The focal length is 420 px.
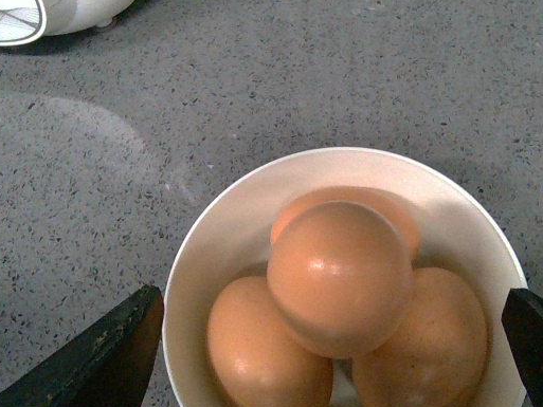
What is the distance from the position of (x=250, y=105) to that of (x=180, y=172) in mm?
56

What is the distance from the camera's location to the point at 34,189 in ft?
0.779

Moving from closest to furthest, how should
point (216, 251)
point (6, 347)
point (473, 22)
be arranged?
point (216, 251) → point (6, 347) → point (473, 22)

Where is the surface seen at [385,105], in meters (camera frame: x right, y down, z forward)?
(0.062, -0.054, 0.227)

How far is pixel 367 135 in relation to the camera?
21.8cm

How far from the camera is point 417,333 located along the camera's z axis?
0.125 meters

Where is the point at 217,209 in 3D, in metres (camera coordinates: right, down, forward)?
(-0.020, 0.002, 0.156)

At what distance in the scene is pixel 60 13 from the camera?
24.8 cm

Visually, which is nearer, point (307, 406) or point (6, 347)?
point (307, 406)

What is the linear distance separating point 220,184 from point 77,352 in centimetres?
14.7

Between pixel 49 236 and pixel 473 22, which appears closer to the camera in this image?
pixel 49 236

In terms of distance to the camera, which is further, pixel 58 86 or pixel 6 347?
pixel 58 86

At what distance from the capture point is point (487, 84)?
8.81 inches

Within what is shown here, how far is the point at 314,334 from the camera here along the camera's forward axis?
0.112m

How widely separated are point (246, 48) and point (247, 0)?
0.158ft

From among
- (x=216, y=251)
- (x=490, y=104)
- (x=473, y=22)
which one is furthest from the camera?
(x=473, y=22)

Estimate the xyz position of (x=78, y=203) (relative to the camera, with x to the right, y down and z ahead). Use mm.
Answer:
(-102, 0, 228)

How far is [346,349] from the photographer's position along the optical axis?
0.364ft

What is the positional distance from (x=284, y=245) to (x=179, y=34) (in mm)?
218

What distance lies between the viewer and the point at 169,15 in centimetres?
29.5

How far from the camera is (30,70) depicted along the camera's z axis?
0.951 ft

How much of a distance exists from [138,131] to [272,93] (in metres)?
0.080
